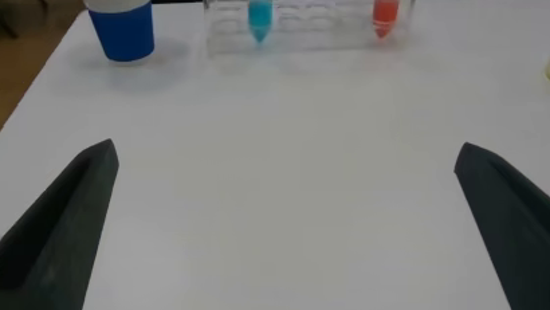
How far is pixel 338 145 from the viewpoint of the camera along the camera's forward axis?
395 millimetres

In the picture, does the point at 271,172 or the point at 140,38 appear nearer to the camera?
the point at 271,172

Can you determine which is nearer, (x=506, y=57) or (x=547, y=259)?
(x=547, y=259)

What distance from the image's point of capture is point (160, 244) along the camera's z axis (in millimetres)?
308

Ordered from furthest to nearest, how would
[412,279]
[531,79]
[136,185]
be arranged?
[531,79]
[136,185]
[412,279]

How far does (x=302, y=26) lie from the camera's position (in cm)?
57.1

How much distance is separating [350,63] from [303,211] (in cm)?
23.5

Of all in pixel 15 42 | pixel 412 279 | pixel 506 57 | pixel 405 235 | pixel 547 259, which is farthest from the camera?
pixel 15 42

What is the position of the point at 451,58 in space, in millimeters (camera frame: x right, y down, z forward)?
(204, -112, 517)

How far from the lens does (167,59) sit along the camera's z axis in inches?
20.09

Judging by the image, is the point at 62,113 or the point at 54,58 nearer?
the point at 62,113

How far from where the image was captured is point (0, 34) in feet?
7.15

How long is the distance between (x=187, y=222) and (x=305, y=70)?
0.25 meters

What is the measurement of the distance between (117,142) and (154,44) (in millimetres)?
176

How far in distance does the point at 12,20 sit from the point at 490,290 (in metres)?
2.69

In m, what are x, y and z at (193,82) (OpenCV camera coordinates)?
(-0.089, -0.079, 0.474)

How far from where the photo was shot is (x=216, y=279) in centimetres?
28.8

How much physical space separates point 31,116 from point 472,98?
448 mm

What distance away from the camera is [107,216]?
1.077 ft

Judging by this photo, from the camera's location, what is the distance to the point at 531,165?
1.235 feet

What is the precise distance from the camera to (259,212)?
33.3cm

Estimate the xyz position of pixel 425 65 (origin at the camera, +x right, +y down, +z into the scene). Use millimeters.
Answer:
(170, -101, 504)

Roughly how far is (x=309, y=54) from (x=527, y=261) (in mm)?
449
